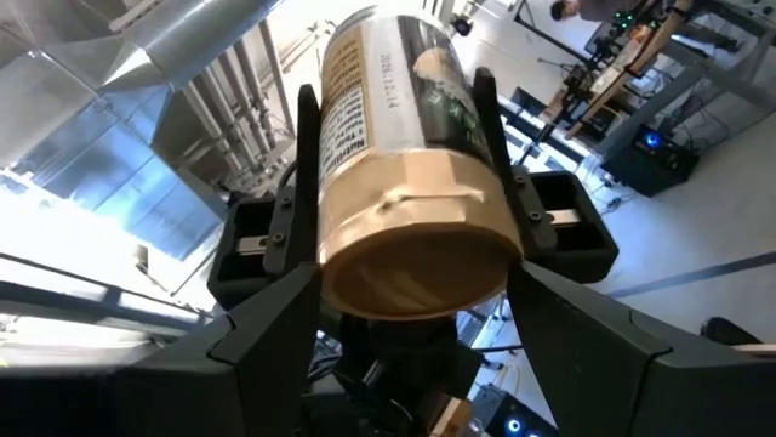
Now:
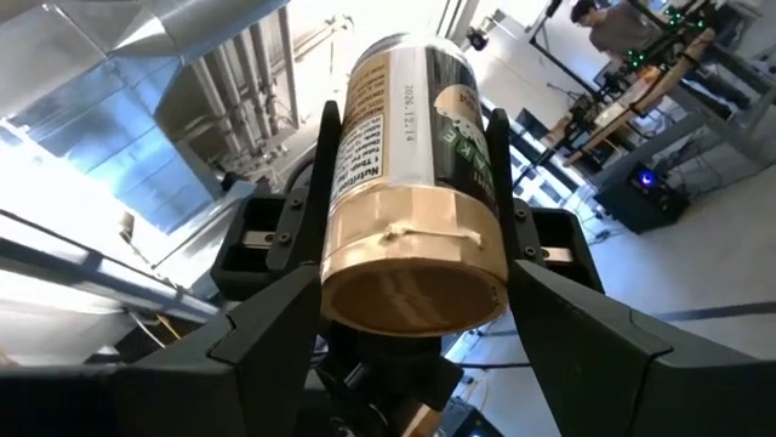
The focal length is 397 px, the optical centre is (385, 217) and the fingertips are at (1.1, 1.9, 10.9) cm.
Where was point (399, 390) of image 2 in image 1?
[418, 383]
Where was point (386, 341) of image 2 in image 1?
[398, 333]
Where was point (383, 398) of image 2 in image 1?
[404, 393]
